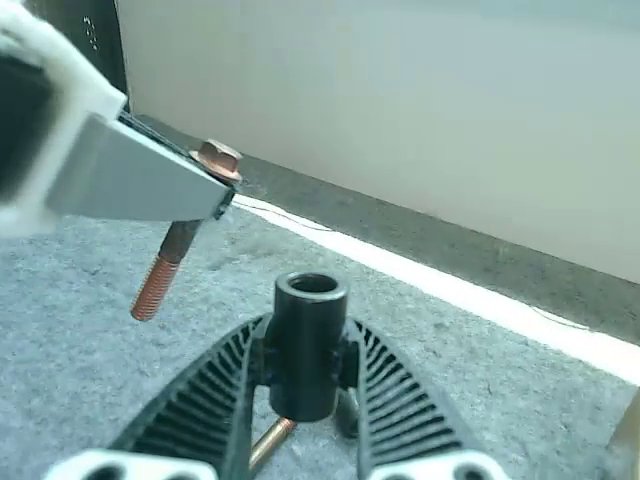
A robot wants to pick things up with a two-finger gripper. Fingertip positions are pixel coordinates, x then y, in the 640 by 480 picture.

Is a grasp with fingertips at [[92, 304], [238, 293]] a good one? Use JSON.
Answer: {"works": true}

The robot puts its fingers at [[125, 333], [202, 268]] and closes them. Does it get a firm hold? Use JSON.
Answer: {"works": false, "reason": "blocked"}

